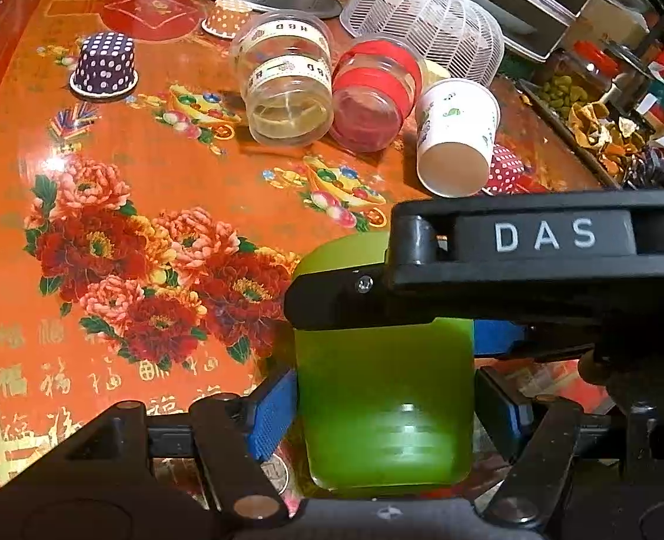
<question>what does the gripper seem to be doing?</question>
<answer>gripping a green object</answer>
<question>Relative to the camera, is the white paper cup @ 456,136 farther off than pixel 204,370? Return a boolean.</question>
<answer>true</answer>
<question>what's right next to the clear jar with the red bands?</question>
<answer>a white paper cup with a small green print is standing beside it.</answer>
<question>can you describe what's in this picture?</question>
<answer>a black gripper marked das holds a green object over a table with an orange floral cover, with jars, paper cups and a white mesh item further back.</answer>
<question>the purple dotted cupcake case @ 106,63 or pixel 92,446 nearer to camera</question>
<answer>pixel 92,446</answer>
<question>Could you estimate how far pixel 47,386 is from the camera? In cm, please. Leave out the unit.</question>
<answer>14.2</answer>
